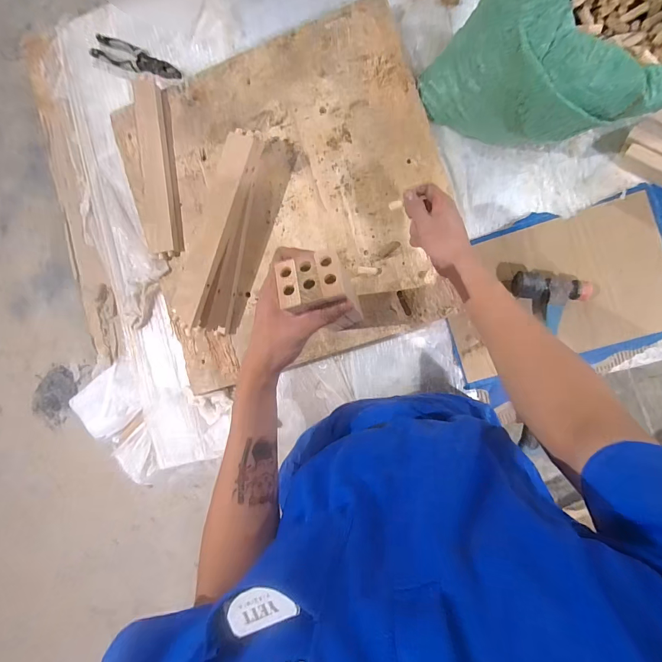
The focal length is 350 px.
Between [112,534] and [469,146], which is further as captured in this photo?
[112,534]

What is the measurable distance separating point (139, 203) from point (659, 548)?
33.58 inches

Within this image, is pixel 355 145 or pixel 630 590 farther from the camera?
pixel 355 145

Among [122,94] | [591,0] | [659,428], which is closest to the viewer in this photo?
[591,0]

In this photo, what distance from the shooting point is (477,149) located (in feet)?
2.19

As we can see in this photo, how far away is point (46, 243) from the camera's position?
5.209 feet

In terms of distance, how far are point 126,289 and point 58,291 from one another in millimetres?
1219

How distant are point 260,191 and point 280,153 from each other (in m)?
0.08

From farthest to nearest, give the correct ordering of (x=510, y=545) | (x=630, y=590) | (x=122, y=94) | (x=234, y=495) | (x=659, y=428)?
1. (x=659, y=428)
2. (x=122, y=94)
3. (x=234, y=495)
4. (x=510, y=545)
5. (x=630, y=590)

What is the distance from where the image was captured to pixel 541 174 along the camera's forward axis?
2.133 feet

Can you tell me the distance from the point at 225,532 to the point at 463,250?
41.9 centimetres

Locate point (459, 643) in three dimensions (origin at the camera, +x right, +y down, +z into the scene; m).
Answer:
(0.060, 0.146, 0.166)

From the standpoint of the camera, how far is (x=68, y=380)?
164.1 cm

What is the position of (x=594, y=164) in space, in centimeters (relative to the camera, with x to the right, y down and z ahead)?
(47.9, -30.2, 64.3)

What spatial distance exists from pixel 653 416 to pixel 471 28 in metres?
1.50

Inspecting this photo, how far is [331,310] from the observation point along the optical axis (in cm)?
35.7

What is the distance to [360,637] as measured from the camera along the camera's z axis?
18.6 cm

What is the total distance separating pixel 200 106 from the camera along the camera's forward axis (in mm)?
688

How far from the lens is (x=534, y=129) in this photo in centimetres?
53.4

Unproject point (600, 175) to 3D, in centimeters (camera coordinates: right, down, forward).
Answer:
(48.4, -27.9, 63.8)

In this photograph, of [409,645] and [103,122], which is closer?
[409,645]

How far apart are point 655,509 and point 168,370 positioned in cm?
75.6

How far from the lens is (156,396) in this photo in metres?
0.75
